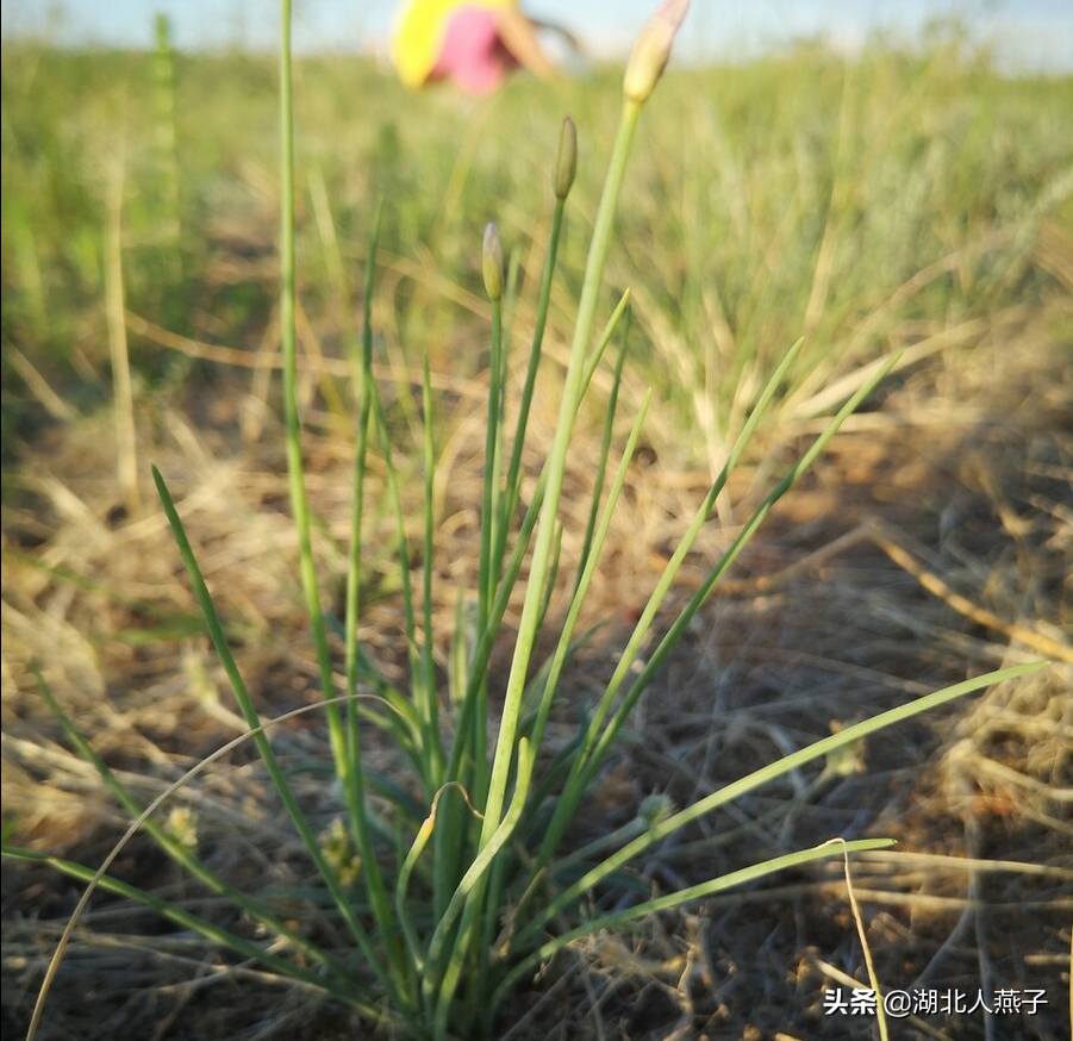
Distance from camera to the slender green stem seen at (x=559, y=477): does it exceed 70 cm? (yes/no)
no
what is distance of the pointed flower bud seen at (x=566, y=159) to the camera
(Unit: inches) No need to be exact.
11 in
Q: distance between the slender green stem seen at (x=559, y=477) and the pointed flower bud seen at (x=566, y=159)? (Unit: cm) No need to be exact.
7 cm
